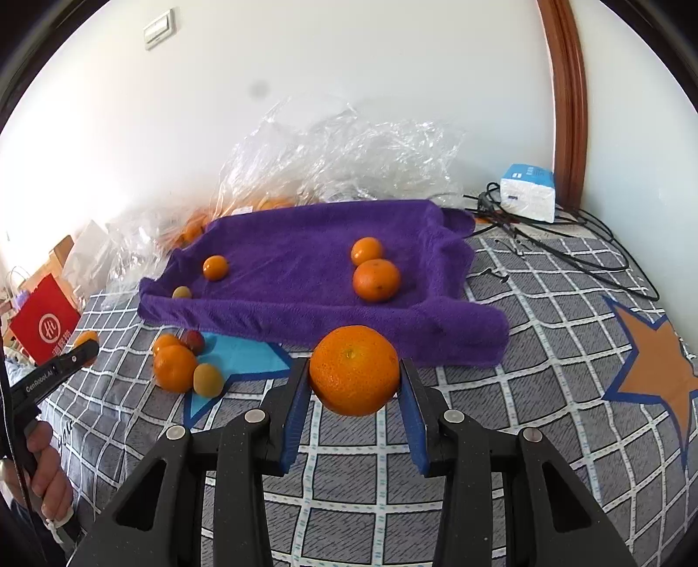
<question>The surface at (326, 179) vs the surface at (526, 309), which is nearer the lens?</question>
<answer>surface at (526, 309)</answer>
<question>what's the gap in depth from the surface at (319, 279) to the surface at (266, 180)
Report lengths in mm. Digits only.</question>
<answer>155</answer>
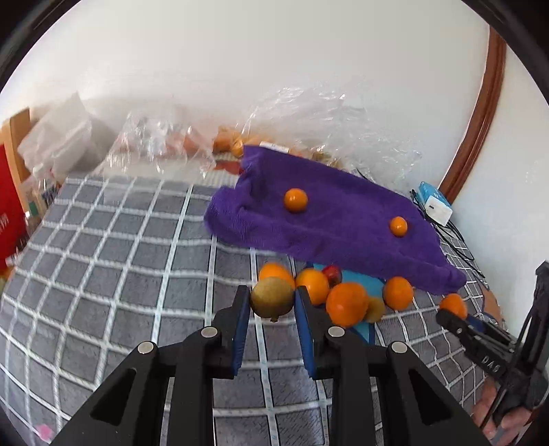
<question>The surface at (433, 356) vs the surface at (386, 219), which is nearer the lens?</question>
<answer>surface at (433, 356)</answer>
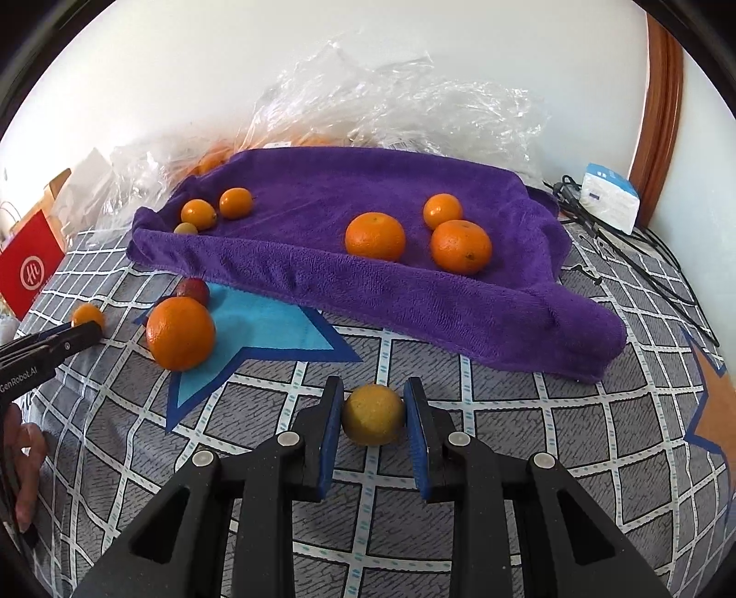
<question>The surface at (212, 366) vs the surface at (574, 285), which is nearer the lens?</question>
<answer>surface at (212, 366)</answer>
